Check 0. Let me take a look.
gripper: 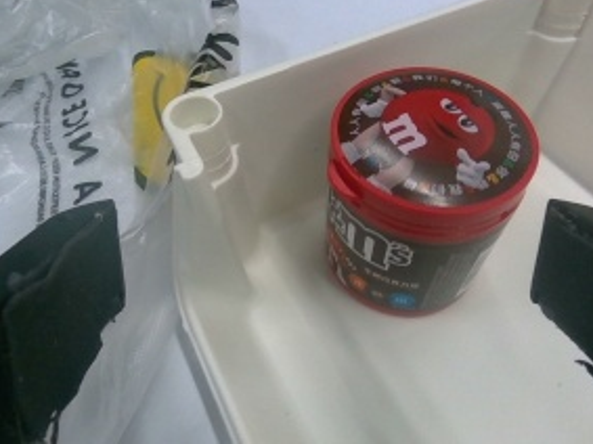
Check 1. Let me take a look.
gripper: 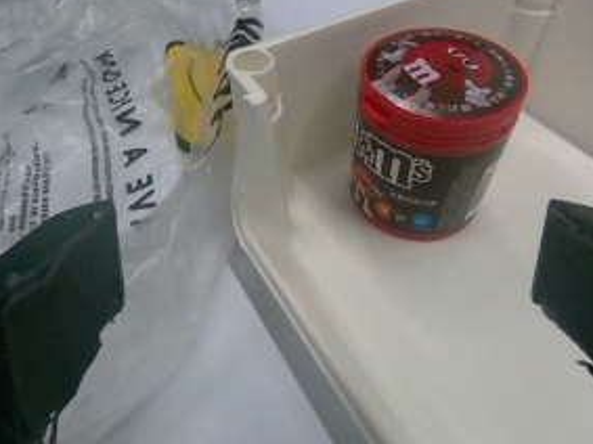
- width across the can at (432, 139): 5.8 centimeters
